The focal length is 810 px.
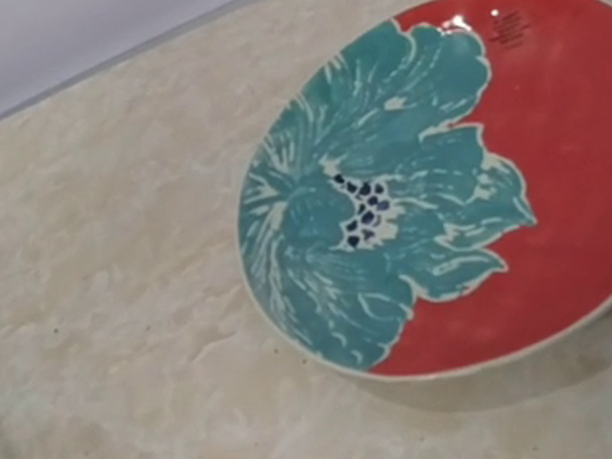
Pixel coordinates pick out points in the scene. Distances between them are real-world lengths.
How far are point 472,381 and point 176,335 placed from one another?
0.161 m

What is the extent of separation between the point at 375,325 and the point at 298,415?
2.10 inches

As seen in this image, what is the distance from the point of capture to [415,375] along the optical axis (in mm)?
302

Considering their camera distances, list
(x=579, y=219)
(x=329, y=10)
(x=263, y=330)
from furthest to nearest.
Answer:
1. (x=329, y=10)
2. (x=263, y=330)
3. (x=579, y=219)

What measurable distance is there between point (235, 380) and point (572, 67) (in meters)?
0.215

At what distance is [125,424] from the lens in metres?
0.393

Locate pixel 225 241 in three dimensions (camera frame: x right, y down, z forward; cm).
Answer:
(-4.3, 0.6, 43.1)

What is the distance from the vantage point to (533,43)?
38.3 cm

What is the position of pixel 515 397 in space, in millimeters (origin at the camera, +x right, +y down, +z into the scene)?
(82, 65, 308)

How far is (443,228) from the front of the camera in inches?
13.96

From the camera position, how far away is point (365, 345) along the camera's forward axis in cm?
32.8

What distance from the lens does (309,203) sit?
398 mm

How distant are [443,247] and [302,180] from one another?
0.090 m

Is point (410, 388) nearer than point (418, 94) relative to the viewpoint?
Yes

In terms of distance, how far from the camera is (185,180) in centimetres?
47.6

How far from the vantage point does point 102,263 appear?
47.0cm

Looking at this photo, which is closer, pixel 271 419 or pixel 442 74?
pixel 271 419

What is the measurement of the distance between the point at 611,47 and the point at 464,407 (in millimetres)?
174

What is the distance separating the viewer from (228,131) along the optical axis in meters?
0.483

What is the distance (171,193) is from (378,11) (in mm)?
165

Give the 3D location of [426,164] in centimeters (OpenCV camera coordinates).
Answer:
(5.7, -3.0, 38.1)

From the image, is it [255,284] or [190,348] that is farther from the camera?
[190,348]

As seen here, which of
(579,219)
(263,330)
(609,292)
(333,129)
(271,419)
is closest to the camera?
(609,292)
